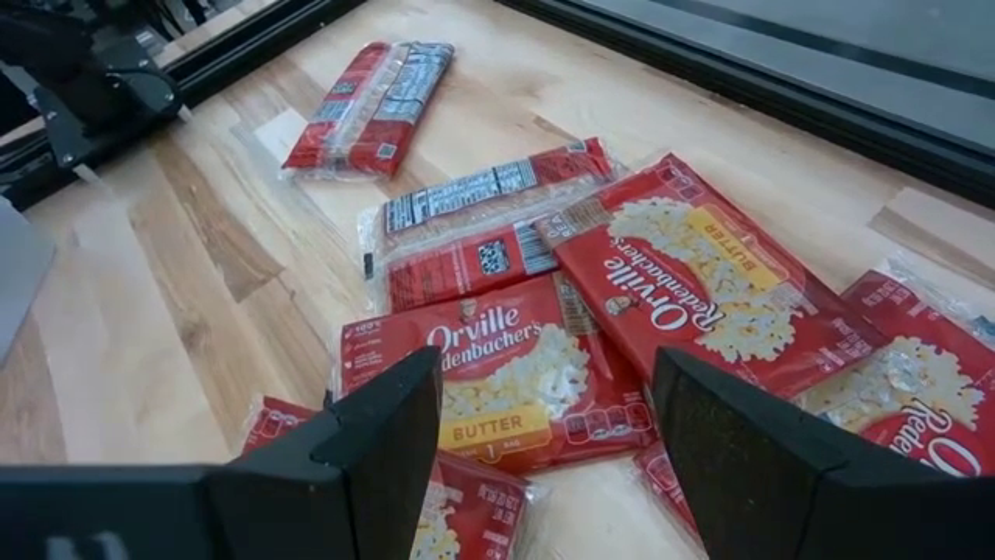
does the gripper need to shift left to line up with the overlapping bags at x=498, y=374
Yes.
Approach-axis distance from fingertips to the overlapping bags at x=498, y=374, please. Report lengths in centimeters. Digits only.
13.6
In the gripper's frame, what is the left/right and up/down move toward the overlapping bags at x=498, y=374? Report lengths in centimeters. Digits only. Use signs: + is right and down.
-1.4, 8.3
